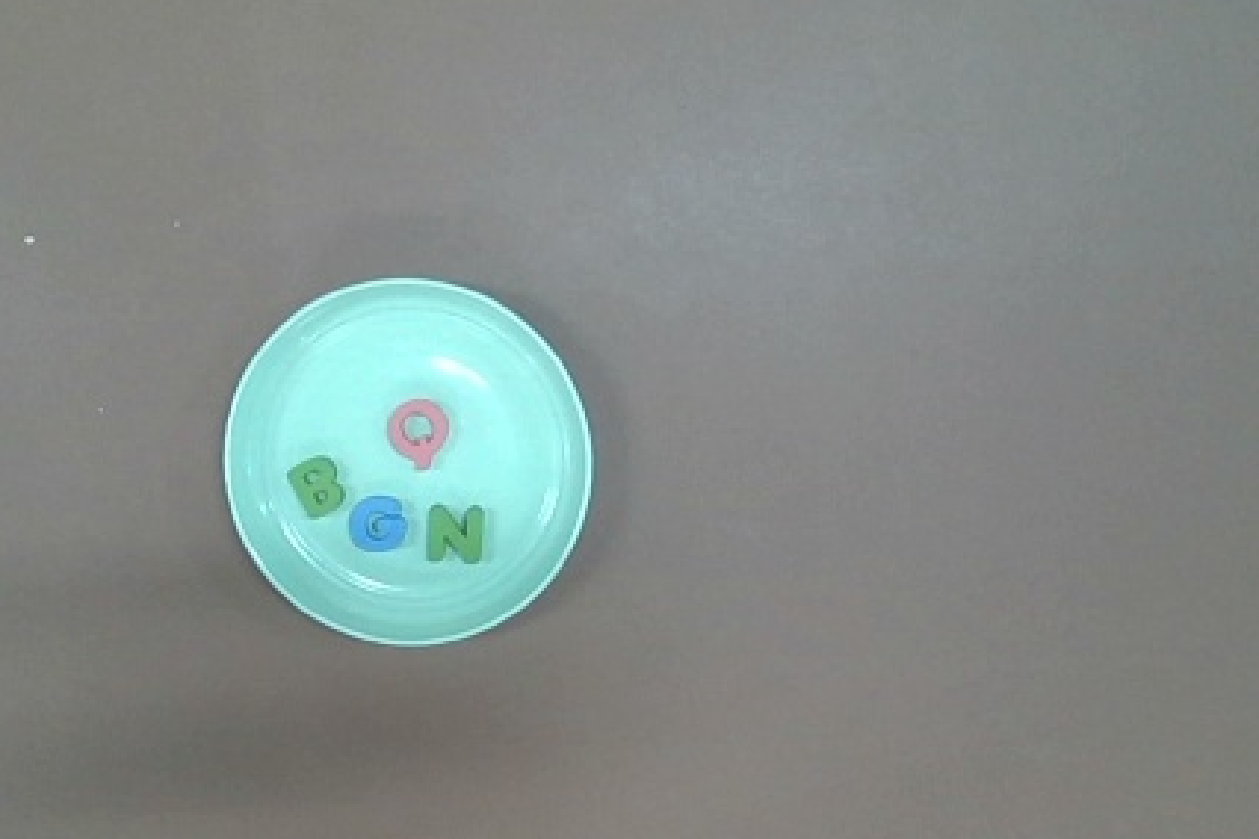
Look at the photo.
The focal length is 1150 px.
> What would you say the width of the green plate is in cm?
19.8
